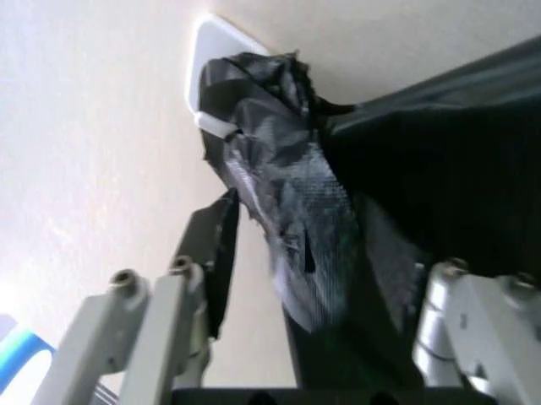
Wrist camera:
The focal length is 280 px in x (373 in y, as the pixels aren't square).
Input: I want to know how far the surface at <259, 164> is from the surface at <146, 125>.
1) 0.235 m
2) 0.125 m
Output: 2
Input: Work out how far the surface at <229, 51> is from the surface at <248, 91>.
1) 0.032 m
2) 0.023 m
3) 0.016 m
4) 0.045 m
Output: 4
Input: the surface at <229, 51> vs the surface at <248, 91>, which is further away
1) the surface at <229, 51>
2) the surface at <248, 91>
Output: 1
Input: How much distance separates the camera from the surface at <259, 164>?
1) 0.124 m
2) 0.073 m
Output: 1
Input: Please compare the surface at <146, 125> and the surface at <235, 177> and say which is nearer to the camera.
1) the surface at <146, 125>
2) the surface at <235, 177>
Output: 2
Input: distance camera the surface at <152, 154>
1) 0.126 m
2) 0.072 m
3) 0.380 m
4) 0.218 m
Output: 4
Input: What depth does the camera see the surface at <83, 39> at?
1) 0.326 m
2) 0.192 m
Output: 2
